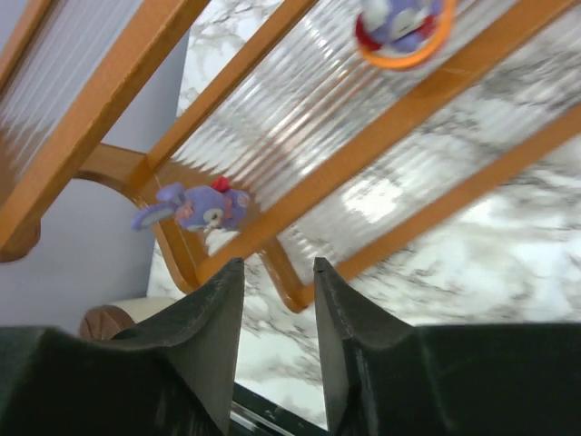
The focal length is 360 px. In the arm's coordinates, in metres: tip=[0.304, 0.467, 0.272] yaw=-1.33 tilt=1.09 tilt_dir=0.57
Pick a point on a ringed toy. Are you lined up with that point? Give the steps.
Ringed toy: at (399, 31)
Where the gripper would land, going straight down: (418, 264)
Error right in the picture ≈ 0.047 m (as if seen from straight overhead; perspective puts the point's pixel left of the landing spot)
Error up in the picture ≈ 0.109 m
Picture right, in the arm's axes = (cos(yaw), sin(yaw)) = (cos(-1.33), sin(-1.33)) = (0.238, -0.971)
Picture up, in the arm's axes = (-sin(yaw), cos(yaw)) = (0.971, 0.238)
Move = error right * picture right + error up * picture up = 0.047 * (0.238, -0.971) + 0.109 * (0.971, 0.238) = (0.117, -0.020) m
Target = tip + move = (0.304, 0.467) + (0.117, -0.020) = (0.421, 0.447) m
Length of the move = sqrt(0.117^2 + (-0.020)^2) = 0.119 m
Lined up (within 0.02 m)? 0.119 >= 0.02, so no
